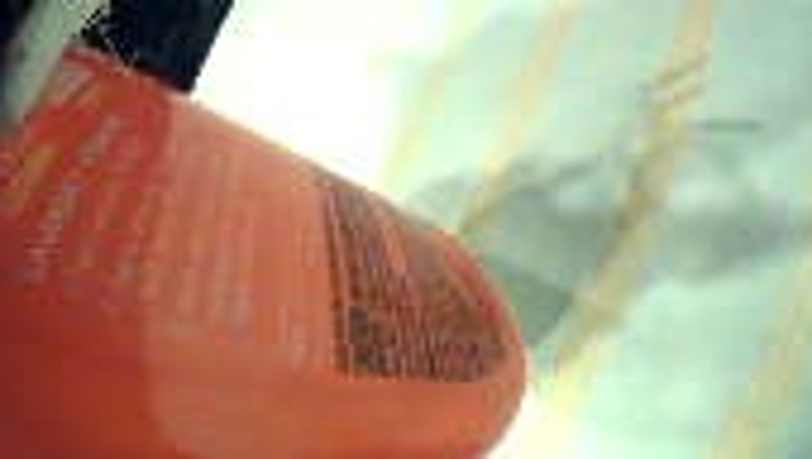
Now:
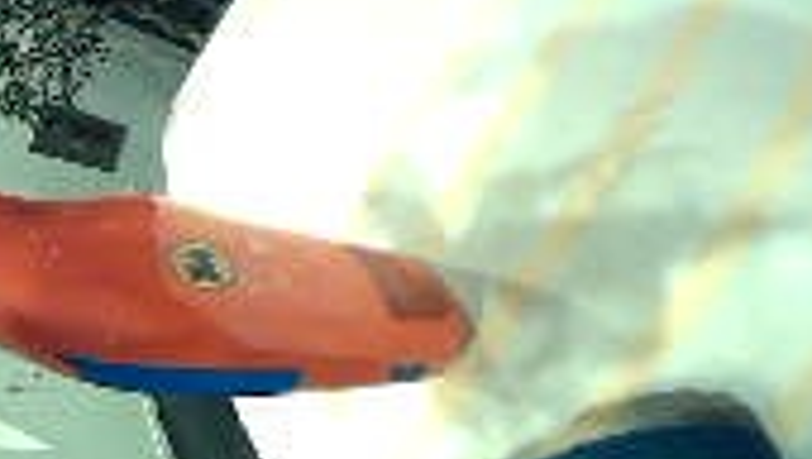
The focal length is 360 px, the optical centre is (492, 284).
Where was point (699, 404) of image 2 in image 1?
out of view
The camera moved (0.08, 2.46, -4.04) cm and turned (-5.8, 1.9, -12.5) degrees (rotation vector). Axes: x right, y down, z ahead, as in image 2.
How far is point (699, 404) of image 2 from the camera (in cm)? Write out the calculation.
In image 1: out of view, so can't triangulate
Depth by eye ≈ 12.8 cm
